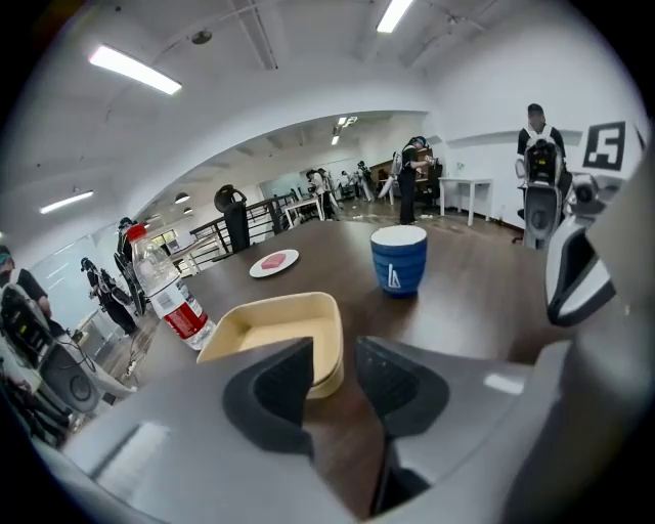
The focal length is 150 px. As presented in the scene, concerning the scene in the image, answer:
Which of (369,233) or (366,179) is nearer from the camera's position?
(369,233)

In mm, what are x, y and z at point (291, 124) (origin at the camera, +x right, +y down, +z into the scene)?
(-650, -2303, 2028)

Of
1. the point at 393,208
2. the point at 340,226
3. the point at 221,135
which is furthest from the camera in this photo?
the point at 393,208

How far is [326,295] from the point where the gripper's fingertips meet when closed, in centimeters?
8.4

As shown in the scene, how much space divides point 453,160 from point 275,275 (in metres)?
3.70

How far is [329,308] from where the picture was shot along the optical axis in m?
0.20

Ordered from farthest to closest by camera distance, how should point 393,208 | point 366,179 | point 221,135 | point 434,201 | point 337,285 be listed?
1. point 366,179
2. point 393,208
3. point 434,201
4. point 221,135
5. point 337,285

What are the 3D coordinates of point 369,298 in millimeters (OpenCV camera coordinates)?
(65, 60, 246)

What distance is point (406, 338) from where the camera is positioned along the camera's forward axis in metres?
0.17

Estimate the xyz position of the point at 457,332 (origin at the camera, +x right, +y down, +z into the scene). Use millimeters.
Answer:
(157, 86, 148)

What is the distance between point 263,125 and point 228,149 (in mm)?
780

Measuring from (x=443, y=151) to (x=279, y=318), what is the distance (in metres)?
3.91

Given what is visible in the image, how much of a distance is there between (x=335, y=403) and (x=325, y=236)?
512 mm

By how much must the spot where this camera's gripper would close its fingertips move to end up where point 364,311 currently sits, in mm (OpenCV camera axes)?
(45, 22, 115)

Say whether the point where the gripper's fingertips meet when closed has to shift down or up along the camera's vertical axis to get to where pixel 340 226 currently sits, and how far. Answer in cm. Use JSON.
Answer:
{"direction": "up", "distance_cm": 20.6}

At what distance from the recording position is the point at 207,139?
1.89 m

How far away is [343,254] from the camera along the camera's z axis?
410 millimetres

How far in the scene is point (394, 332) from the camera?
181 mm

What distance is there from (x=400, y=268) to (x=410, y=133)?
14.423 ft

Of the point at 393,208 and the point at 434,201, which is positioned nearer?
the point at 434,201

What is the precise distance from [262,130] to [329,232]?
9.105 feet

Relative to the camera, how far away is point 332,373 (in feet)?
0.37

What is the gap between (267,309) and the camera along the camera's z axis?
0.21 metres

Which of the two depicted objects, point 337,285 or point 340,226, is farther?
point 340,226

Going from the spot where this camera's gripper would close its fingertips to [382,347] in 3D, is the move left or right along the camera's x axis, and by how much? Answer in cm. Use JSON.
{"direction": "right", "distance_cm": 2.0}

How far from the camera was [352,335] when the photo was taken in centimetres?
19.4

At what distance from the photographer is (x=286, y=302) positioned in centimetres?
21.1
